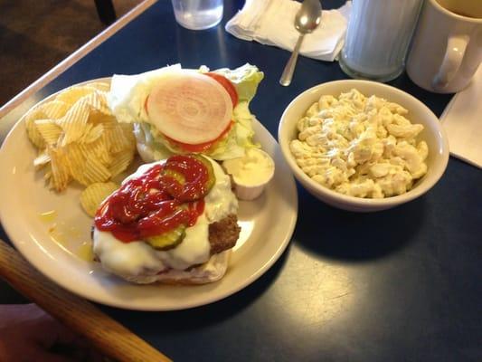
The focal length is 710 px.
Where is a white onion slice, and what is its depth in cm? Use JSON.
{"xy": [189, 108], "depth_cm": 64.7}
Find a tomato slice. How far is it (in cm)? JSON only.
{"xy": [200, 145], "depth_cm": 63.7}
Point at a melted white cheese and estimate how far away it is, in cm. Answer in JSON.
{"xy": [176, 255], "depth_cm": 55.6}
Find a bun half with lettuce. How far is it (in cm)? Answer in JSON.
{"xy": [188, 109], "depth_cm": 64.7}
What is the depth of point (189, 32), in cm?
82.4
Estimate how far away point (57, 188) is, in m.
0.655
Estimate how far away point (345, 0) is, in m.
0.869
